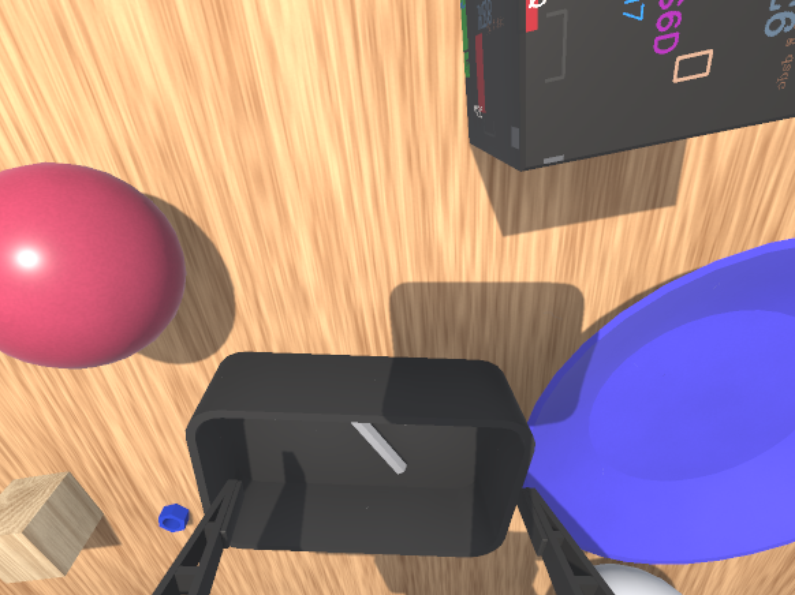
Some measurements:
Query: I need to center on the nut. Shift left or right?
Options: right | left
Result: left
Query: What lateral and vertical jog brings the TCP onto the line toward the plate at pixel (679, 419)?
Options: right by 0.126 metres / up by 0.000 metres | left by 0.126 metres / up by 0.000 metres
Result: right by 0.126 metres / up by 0.000 metres
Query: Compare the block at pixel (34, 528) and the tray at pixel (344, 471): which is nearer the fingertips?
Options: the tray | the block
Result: the tray
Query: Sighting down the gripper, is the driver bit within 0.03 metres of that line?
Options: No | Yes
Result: Yes
